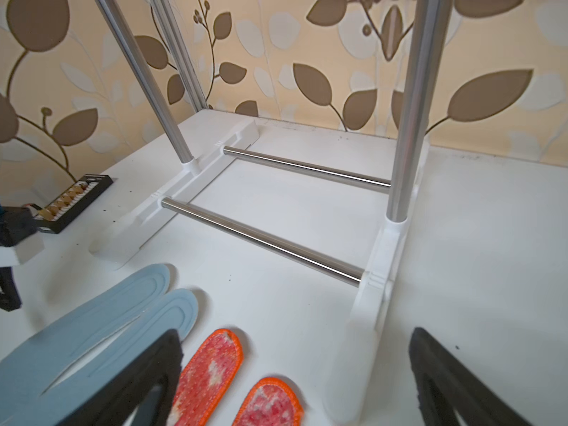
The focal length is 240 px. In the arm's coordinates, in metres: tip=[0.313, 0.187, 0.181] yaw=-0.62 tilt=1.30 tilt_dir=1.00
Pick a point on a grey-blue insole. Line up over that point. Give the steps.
Grey-blue insole: pixel (28, 370)
Where the gripper would land: (320, 414)
Error right in the picture ~ -0.341 m
Error up in the picture ~ 0.046 m
Picture right, in the arm's axes = (cos(yaw), sin(yaw)) = (cos(-0.62), sin(-0.62)) = (0.814, -0.581)
Picture up, in the arm's axes = (-sin(yaw), cos(yaw)) = (0.581, 0.814)
Move = error right * picture right + error up * picture up = -0.341 * (0.814, -0.581) + 0.046 * (0.581, 0.814) = (-0.251, 0.236) m
New position = tip + move = (0.313, 0.187) + (-0.251, 0.236) = (0.062, 0.423) m
Distance to move = sqrt((-0.251)**2 + 0.236**2) = 0.345 m
Lined up before moving (within 0.02 m)? 0.345 >= 0.02, so no
